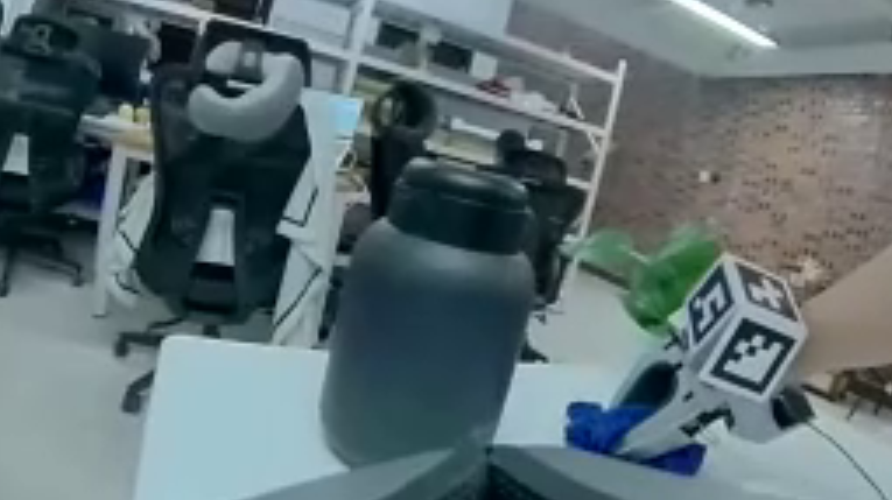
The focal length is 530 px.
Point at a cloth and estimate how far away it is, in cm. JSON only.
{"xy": [627, 435], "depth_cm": 41.2}
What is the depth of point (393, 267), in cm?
33.6
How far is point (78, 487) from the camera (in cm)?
106.5
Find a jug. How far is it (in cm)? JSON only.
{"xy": [428, 316], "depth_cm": 32.8}
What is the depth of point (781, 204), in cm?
418.8
